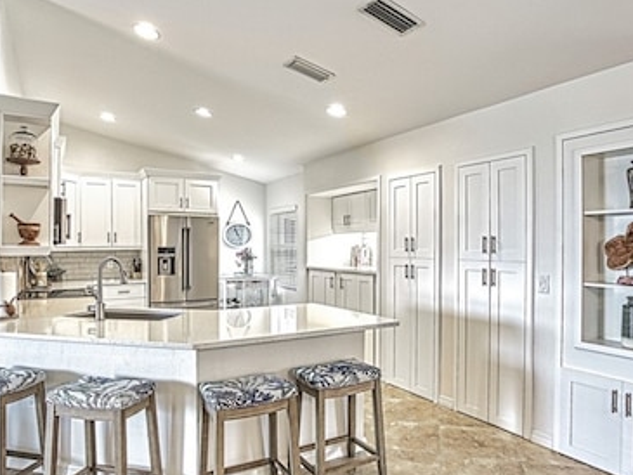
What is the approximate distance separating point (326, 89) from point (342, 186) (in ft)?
6.10

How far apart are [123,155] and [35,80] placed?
2.17m

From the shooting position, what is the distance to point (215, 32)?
3184mm

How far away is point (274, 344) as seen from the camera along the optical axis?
274cm

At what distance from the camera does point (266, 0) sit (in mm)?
2727

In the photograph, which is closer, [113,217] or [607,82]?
[607,82]

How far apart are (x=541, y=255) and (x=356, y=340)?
4.59ft

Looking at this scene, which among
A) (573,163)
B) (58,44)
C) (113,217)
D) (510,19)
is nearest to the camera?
(510,19)

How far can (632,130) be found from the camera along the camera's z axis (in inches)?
110

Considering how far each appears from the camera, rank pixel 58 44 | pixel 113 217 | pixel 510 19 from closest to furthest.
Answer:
1. pixel 510 19
2. pixel 58 44
3. pixel 113 217

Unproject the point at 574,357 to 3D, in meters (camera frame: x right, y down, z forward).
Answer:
(1.63, 0.76, 3.06)

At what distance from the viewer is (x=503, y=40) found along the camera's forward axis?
2.78 m

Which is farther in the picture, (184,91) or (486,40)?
(184,91)

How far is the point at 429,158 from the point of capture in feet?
14.1

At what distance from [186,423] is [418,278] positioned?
2.48 meters

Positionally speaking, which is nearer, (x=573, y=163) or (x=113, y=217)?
(x=573, y=163)

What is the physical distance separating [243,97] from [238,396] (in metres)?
2.82

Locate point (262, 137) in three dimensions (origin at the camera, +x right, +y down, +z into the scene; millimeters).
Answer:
(-582, -1082, 5419)

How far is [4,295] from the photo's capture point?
10.2ft

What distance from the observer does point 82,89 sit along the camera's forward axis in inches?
188

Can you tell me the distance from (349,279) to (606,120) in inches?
122

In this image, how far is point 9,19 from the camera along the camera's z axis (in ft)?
11.5

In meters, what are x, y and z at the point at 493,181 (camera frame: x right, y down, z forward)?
(1.32, -0.42, 3.67)
